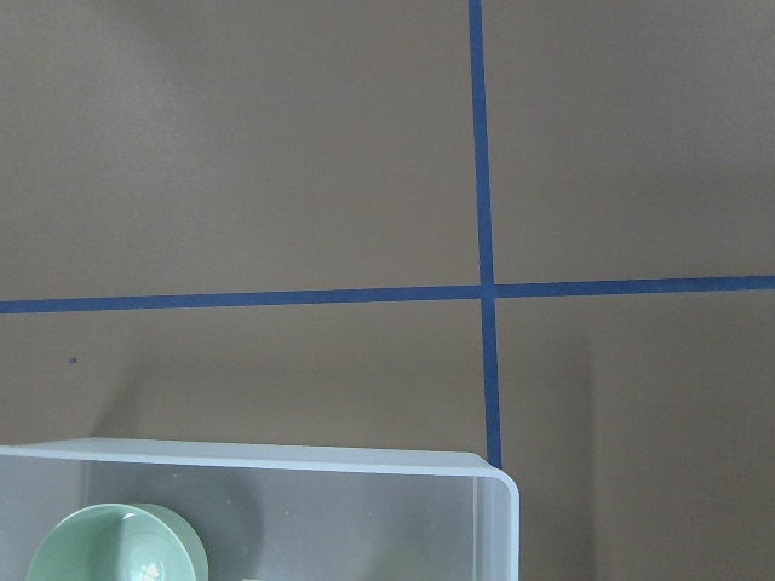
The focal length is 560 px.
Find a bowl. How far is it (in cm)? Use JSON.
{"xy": [105, 541], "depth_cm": 41.2}
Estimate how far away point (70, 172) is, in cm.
45.4
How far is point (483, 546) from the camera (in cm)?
38.9
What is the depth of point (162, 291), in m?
0.436
